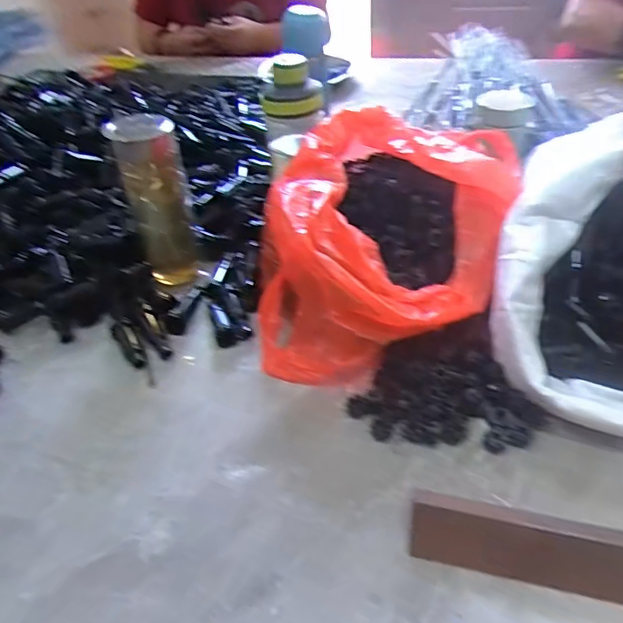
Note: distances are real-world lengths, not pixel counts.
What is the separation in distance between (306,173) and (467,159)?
166 mm

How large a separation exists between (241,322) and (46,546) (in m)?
0.25

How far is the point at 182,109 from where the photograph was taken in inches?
34.97

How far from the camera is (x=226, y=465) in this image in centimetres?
43.1

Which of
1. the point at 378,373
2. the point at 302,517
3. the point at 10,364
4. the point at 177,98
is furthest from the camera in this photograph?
the point at 177,98

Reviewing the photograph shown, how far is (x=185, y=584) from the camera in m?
0.36

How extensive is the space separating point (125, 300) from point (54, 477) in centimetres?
21.4

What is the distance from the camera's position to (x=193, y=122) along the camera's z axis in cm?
85.2

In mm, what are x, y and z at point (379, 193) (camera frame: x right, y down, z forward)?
(74, -127, 579)

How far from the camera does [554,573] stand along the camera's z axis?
1.117ft

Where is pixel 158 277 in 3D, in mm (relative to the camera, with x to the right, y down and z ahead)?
(-171, -37, 602)

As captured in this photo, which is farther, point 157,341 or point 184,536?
point 157,341

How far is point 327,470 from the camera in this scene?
41.5 centimetres

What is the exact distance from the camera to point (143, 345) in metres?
0.52

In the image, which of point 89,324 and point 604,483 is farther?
point 89,324

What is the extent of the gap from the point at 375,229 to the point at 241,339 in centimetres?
19.0

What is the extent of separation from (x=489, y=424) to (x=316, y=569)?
0.18 metres

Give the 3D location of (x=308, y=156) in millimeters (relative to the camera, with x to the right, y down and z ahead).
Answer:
(-3, -151, 527)

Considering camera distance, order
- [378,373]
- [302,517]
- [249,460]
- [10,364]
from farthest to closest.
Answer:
[10,364], [378,373], [249,460], [302,517]

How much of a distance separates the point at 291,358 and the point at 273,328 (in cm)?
3.2

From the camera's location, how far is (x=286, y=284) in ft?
1.64

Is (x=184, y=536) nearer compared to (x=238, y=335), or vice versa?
(x=184, y=536)

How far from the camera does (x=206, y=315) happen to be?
564 millimetres
